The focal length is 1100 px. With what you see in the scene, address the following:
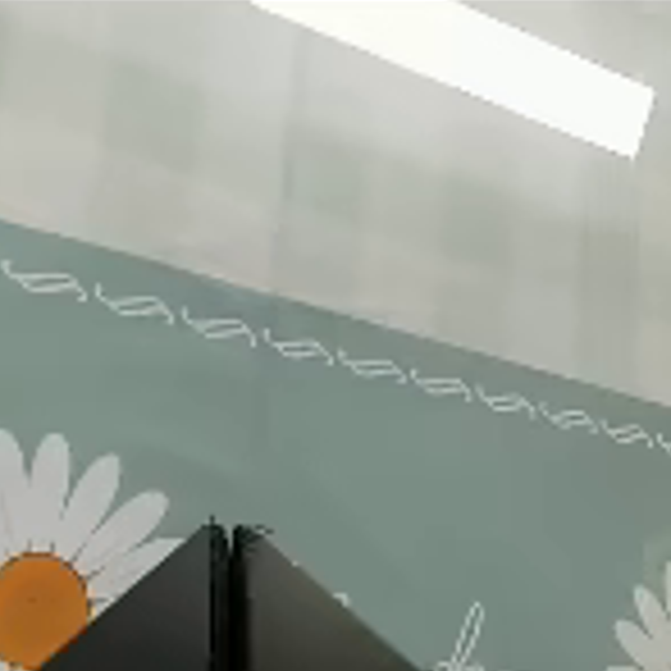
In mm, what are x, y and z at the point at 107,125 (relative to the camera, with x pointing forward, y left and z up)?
(405, 84, 78)

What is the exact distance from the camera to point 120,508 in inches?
14.69

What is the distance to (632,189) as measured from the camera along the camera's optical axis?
1.803 ft

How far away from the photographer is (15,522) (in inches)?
13.85

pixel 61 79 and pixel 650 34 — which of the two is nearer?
pixel 61 79

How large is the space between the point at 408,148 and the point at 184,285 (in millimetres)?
129

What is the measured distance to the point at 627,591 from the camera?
1.603ft

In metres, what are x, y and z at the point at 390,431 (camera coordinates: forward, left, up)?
(0.443, -0.022, -0.039)

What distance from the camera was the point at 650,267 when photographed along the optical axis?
54.4 centimetres

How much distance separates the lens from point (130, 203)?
1.323 ft

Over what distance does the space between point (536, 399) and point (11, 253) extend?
0.774 ft

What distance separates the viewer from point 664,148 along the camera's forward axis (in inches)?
22.35

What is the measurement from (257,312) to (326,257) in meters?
0.04

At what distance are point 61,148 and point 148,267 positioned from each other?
5.3 centimetres

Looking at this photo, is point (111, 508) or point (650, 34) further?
point (650, 34)

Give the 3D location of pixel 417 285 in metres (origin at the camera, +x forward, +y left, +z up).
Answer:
(0.467, -0.034, 0.021)

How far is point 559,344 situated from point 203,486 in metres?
0.19

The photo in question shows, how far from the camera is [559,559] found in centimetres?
47.3

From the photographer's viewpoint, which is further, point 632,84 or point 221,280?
point 632,84

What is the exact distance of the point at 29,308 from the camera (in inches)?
14.70

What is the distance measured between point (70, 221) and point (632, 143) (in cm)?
29.7
